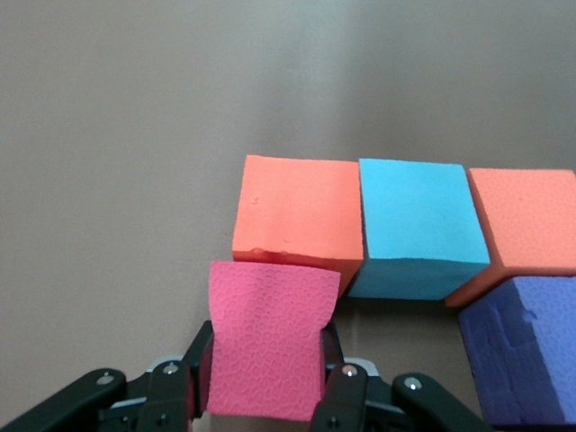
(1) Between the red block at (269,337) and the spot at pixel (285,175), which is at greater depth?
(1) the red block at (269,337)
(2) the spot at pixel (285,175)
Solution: 2
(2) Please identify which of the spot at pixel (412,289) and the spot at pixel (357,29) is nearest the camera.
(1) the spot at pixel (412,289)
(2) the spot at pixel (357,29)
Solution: 1
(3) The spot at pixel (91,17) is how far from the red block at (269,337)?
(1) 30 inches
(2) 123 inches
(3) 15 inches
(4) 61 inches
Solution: 3
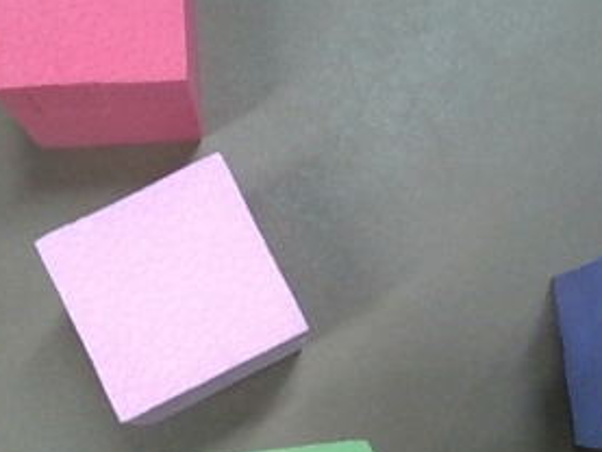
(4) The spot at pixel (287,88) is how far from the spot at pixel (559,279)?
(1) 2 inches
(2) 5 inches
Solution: 2
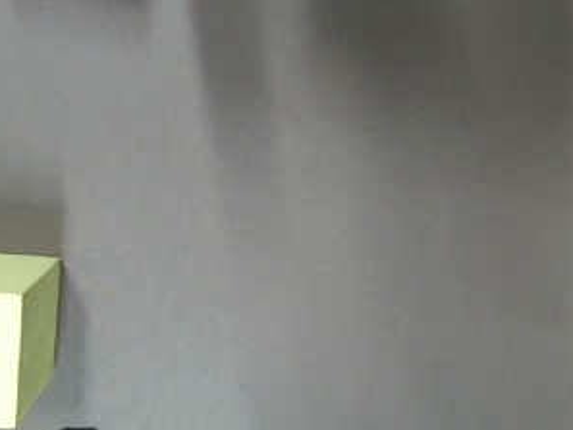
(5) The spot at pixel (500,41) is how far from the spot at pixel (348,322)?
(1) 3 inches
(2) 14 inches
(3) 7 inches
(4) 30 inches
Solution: 3
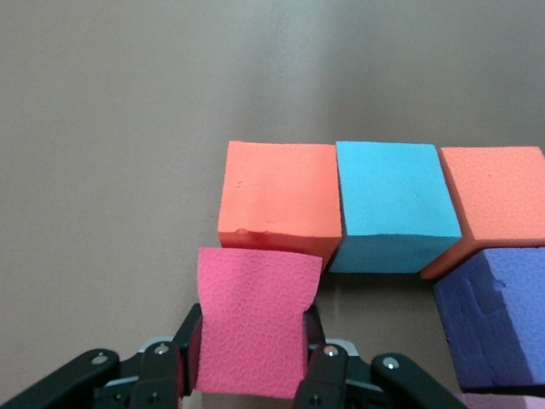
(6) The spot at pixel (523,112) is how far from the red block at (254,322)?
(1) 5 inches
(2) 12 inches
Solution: 2
